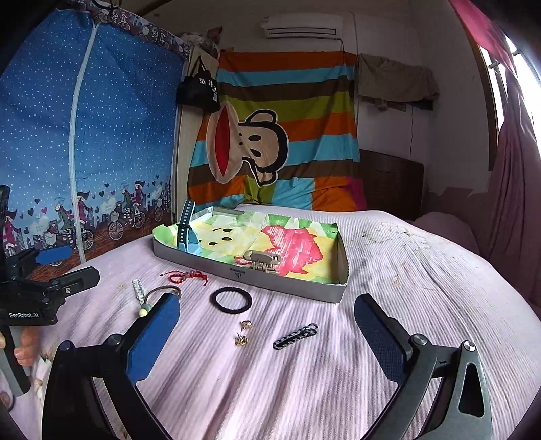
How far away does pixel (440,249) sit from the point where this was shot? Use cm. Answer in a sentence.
From the viewpoint of this photo, pixel (440,249) is 35.9 cm away.

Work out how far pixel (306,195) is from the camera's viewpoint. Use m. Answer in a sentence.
The depth of pixel (306,195) is 1.340 m.

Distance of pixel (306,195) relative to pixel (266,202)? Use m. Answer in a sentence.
Measured in 3D, the distance from pixel (266,202) to pixel (306,195) is 0.266 m.

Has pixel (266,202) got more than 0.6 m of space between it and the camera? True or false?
True.

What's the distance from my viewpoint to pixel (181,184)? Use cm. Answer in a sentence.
Along the camera's viewing axis, pixel (181,184) is 139.3 cm out.

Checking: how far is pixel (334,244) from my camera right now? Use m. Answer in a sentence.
The depth of pixel (334,244) is 0.452 m.

